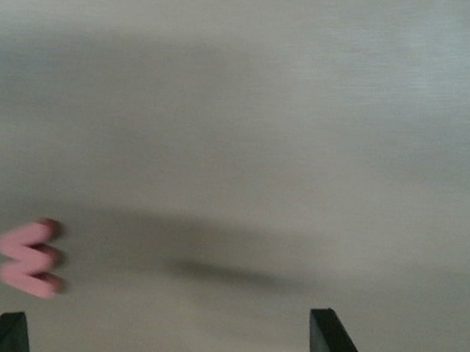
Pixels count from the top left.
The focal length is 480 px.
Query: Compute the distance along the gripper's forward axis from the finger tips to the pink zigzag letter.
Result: About 5.5 centimeters.
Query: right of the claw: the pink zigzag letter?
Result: No.
